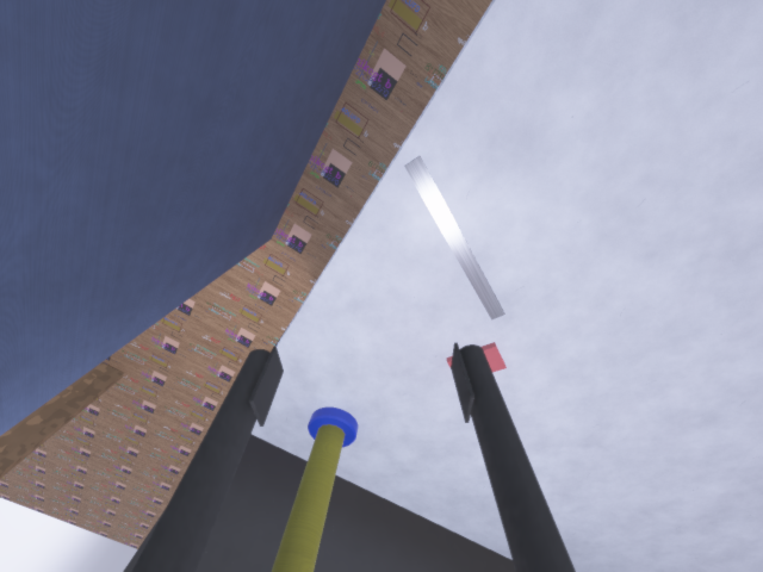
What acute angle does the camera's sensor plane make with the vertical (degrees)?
61 deg
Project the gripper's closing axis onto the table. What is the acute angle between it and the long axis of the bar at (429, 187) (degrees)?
59 deg
